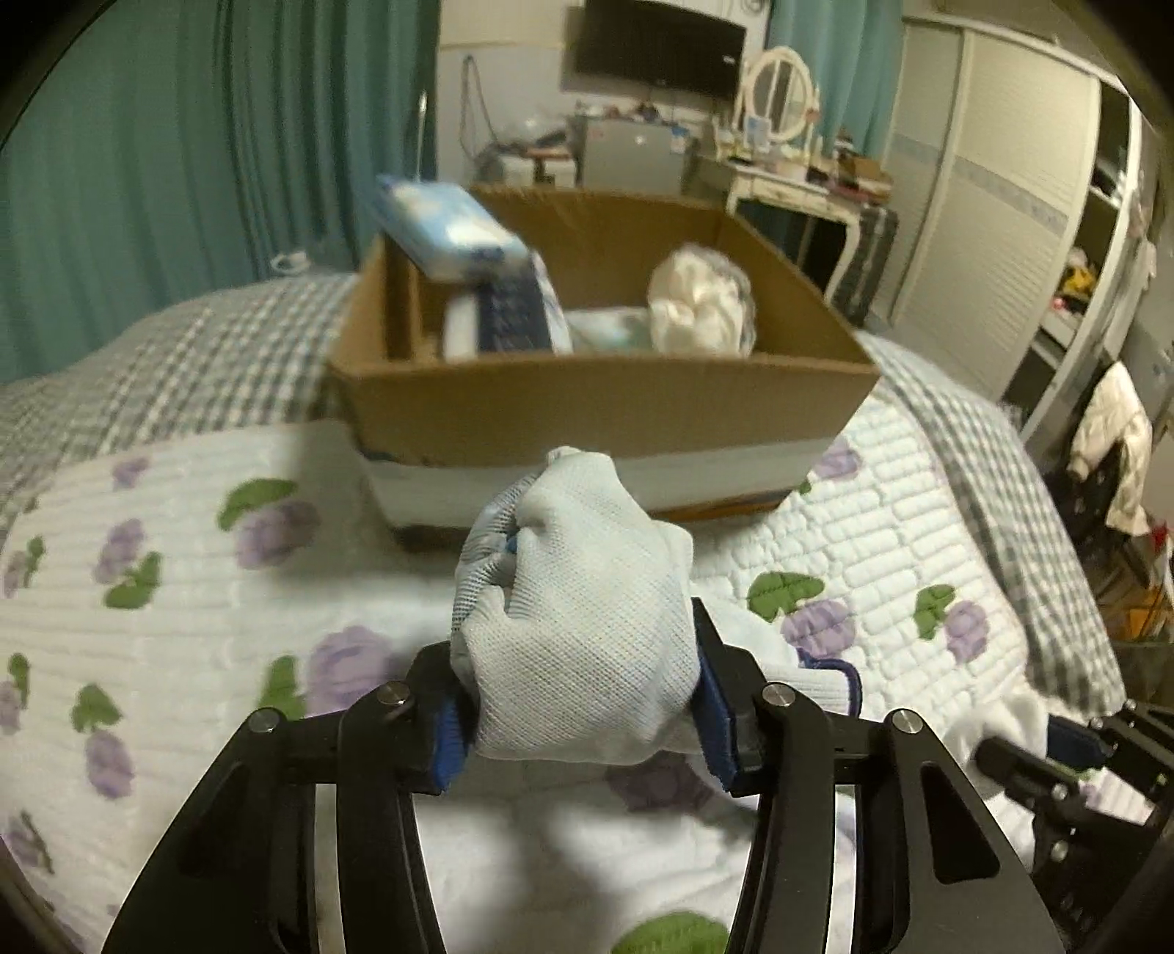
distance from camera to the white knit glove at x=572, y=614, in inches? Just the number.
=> 3
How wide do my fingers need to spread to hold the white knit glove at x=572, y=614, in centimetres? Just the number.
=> 5
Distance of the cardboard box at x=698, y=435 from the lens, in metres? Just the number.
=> 0.17
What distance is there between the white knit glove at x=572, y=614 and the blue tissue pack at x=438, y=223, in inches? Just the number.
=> 6
